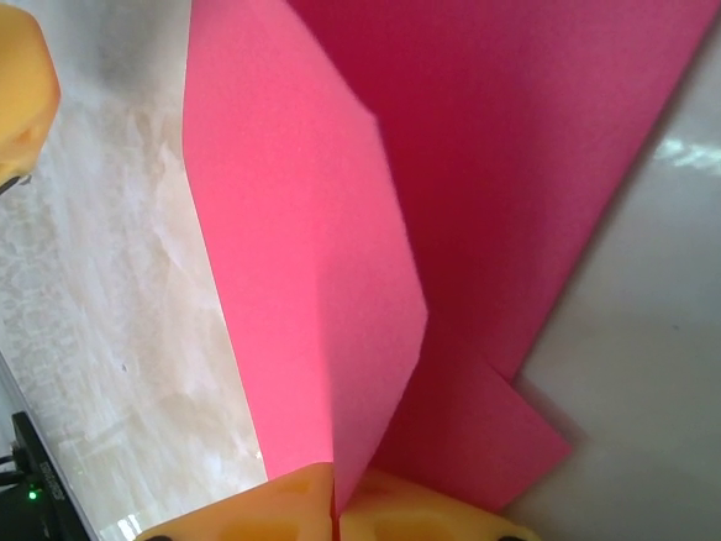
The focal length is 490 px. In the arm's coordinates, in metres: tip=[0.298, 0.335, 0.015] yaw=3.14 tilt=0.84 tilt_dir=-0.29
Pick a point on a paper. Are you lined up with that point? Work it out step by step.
Paper: pixel (310, 247)
Spot straight below the gripper: (355, 475)
Gap right in the picture: about -0.008 m
Gap up in the picture: about 0.045 m
Picture right, in the arm's axes = (cos(yaw), sin(yaw)) = (cos(3.14), sin(3.14)) = (-1.000, 0.002)
Picture up, in the arm's axes = (-sin(yaw), cos(yaw)) = (-0.002, -1.000)
Move = gap right * picture right + gap up * picture up = -0.008 * (-1.000, 0.002) + 0.045 * (-0.002, -1.000) = (0.008, -0.045) m
Target = tip + move = (0.298, 0.335) + (0.008, -0.045) = (0.306, 0.290) m
Length of the move = sqrt(0.008^2 + (-0.045)^2) = 0.046 m
Lined up (within 0.02 m)? 0.046 >= 0.02, so no
